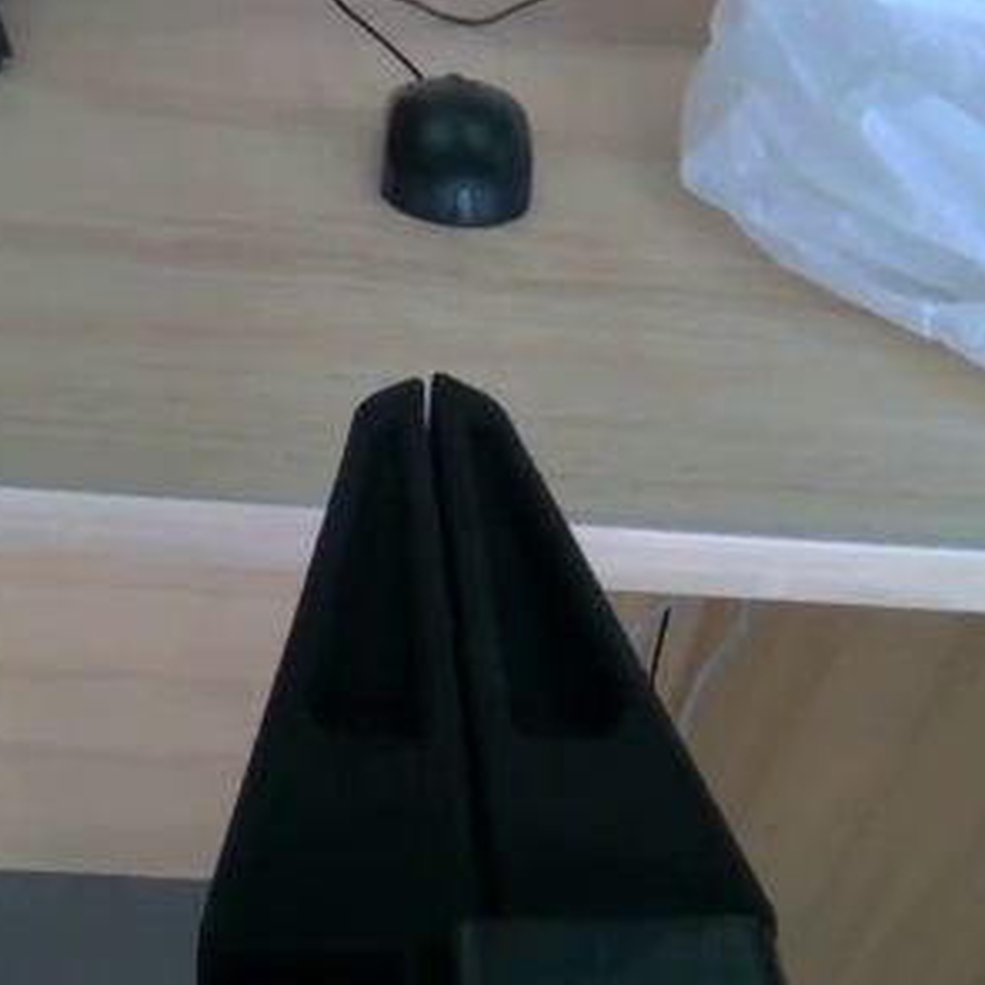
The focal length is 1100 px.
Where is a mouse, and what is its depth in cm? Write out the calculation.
Location: (459, 175)
Edges: (385, 145), (531, 156)
Size in the image = sqrt((531 - 385)^2 + (156 - 145)^2) = 146 px
Real size ≈ 4.9 cm
Distance = focal length * real size / size in the image = 1100 * 4.9 / 146 = 36.9 cm
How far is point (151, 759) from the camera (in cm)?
105.4
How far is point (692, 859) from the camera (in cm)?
6.5
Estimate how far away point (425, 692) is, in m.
0.078
